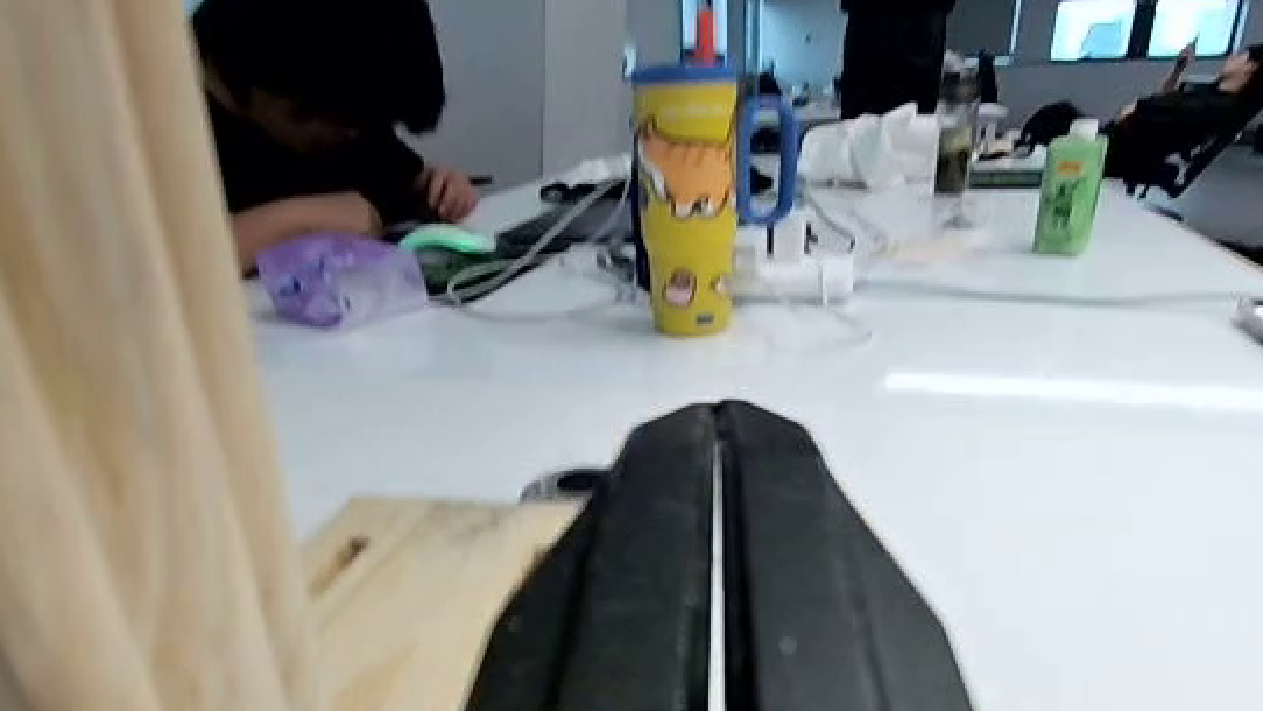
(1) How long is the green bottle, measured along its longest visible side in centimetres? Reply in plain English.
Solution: Lengthwise, the green bottle comes in at around 14.0cm.
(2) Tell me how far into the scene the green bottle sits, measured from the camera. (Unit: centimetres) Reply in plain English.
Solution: The camera sees the green bottle at a depth of 76.1cm.
